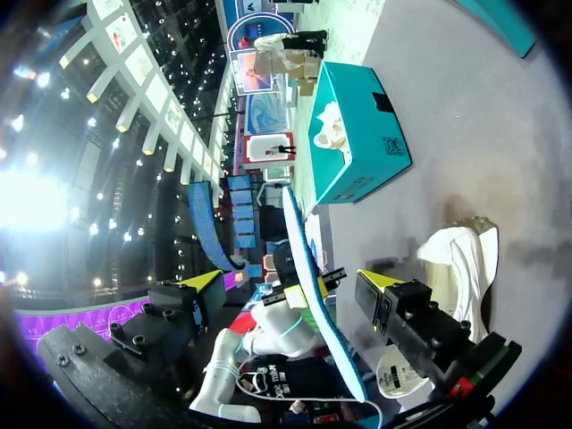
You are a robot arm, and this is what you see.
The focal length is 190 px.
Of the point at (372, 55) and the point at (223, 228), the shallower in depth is the point at (372, 55).
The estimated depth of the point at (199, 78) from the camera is 7.06 m.
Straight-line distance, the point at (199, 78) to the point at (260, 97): 3.52 m.
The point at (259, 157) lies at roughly 7.86 m from the camera.
